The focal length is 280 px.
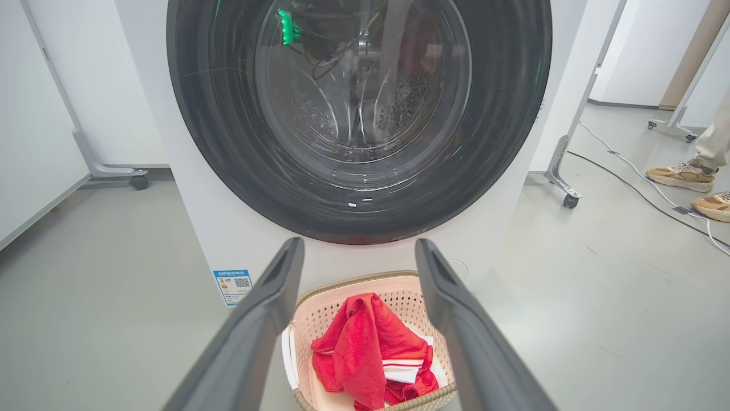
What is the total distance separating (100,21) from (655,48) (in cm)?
385.1

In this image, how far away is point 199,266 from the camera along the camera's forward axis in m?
0.719

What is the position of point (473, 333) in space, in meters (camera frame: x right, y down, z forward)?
(0.025, 0.027, 0.065)

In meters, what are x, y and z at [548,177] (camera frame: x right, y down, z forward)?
(0.767, -0.178, 1.137)

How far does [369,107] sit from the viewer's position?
0.434 m

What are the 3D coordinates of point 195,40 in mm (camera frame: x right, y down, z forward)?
(-189, -203, 305)

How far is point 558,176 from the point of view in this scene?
112.3 centimetres

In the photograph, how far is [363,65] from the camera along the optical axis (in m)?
0.395

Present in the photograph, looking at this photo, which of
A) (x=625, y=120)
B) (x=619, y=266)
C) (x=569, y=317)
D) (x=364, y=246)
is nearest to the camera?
(x=364, y=246)

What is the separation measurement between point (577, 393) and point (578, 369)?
0.057m

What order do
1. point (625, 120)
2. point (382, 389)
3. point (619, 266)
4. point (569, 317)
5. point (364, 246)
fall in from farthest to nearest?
1. point (625, 120)
2. point (619, 266)
3. point (569, 317)
4. point (364, 246)
5. point (382, 389)

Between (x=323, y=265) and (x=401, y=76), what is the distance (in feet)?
1.170

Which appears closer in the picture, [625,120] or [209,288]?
[209,288]

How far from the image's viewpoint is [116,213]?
899mm

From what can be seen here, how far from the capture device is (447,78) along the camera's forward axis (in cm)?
40.2

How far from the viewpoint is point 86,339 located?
21.10 inches

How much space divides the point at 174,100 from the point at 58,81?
2.960 feet

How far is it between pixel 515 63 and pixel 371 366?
446mm

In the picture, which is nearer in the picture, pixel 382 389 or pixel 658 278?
pixel 382 389

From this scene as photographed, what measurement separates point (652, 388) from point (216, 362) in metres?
0.788

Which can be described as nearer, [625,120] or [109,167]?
[109,167]

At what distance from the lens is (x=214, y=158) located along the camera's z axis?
0.379 meters

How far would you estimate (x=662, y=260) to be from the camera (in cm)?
82.1
